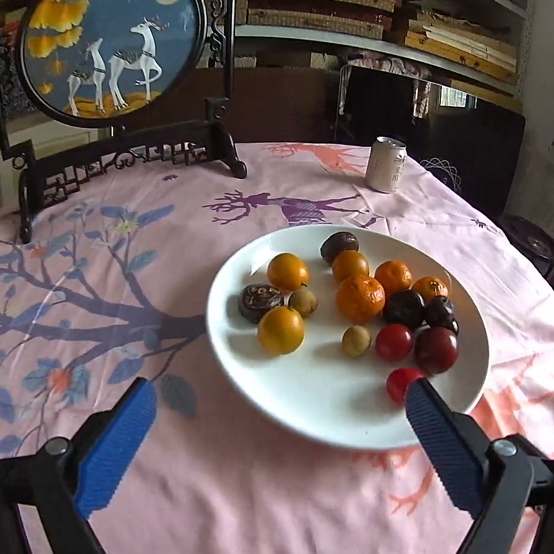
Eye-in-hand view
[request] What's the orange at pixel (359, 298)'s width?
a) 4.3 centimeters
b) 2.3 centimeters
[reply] a
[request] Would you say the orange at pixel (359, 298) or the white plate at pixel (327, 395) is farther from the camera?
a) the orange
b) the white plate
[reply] a
